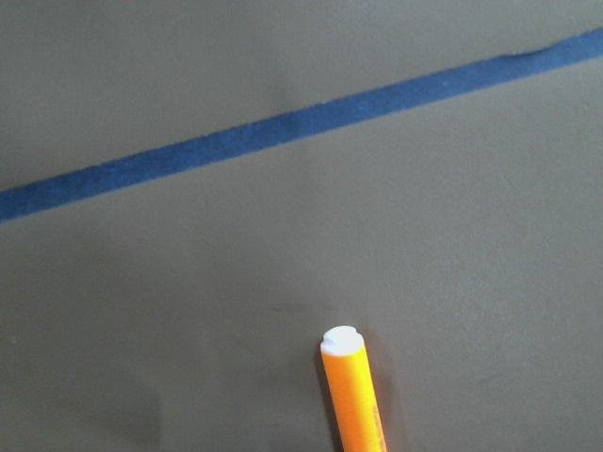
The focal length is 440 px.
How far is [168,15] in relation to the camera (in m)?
0.15

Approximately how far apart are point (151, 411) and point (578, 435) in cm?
17.2

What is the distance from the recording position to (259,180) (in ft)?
0.52

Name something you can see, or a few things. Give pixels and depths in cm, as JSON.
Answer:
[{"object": "orange pen", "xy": [354, 401], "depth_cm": 15.9}]

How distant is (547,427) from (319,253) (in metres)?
0.12

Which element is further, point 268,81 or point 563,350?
point 563,350

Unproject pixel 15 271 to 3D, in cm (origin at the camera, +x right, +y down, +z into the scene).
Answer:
(-10.0, 1.5, 15.3)

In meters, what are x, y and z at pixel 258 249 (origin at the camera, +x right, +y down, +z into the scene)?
(-0.016, 0.008, 0.161)

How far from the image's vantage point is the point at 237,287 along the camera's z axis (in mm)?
161

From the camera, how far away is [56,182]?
15.2 cm

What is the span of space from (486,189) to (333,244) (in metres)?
0.06

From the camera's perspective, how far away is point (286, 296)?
0.16 m

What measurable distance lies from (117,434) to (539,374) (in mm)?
165

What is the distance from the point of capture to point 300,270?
0.16 m

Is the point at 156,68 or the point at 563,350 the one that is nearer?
the point at 156,68

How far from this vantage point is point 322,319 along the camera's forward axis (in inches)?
6.51

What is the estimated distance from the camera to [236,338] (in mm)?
163
